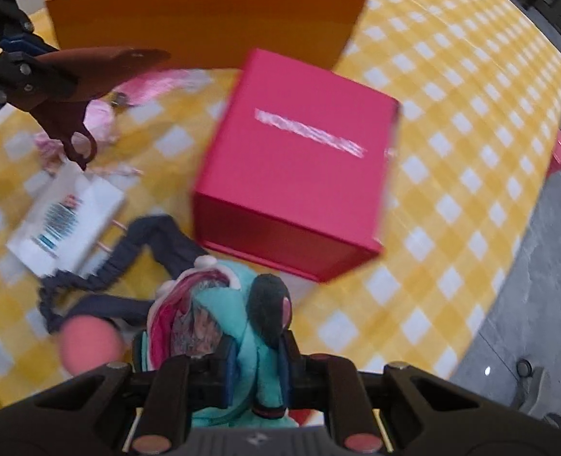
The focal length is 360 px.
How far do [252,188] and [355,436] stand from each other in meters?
0.149

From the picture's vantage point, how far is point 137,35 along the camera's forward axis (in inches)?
11.06

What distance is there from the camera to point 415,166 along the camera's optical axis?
1.181 ft

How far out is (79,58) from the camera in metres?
0.157

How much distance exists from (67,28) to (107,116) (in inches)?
3.83

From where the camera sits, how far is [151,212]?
0.939 ft

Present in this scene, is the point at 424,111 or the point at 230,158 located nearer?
the point at 230,158

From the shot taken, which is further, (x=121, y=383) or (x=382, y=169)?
(x=382, y=169)

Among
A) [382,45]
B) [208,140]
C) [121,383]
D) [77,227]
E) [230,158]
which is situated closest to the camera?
[121,383]

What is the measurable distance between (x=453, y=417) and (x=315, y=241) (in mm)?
154

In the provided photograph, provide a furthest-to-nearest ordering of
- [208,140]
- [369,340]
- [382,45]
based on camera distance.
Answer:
[382,45] → [208,140] → [369,340]

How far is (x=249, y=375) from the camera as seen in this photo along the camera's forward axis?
13.1 centimetres

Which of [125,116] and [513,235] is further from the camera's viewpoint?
[513,235]

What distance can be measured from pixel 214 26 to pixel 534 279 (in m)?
1.026

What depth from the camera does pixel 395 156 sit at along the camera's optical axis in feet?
1.175

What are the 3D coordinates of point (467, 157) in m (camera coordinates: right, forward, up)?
(0.223, 0.385, 0.087)

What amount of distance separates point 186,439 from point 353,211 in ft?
0.529

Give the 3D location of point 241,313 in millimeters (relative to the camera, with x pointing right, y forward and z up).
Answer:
(-16, 149, -36)

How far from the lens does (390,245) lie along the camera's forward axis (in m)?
0.325

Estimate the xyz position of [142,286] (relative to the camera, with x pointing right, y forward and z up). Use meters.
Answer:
(-0.108, 0.268, -0.045)

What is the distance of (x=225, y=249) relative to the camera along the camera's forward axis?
0.281 m

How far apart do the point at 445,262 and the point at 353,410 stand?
11.88 inches

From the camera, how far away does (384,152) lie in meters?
0.216
